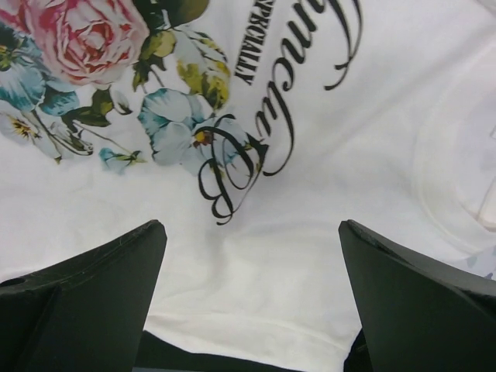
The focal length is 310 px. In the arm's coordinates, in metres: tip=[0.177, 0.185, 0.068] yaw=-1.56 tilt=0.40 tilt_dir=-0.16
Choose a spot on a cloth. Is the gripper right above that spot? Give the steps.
Cloth: pixel (249, 124)
Going straight down, the gripper lands at: (245, 174)
Offset right in the image ~ 0.002 m
Offset up in the image ~ 0.034 m
Image right, in the arm's axes = (cos(yaw), sin(yaw)) = (cos(-1.56), sin(-1.56)) = (0.011, -1.000)
Image up, in the arm's axes = (-sin(yaw), cos(yaw)) = (1.000, 0.011)
Move = offset right * image right + offset up * image up = 0.002 * (0.011, -1.000) + 0.034 * (1.000, 0.011) = (0.034, -0.002) m
Goal = tip + move = (0.177, 0.185) + (0.034, -0.002) = (0.211, 0.183) m
Length of the move = sqrt(0.034**2 + (-0.002)**2) = 0.034 m
Lined up (within 0.02 m)? 0.034 >= 0.02, so no
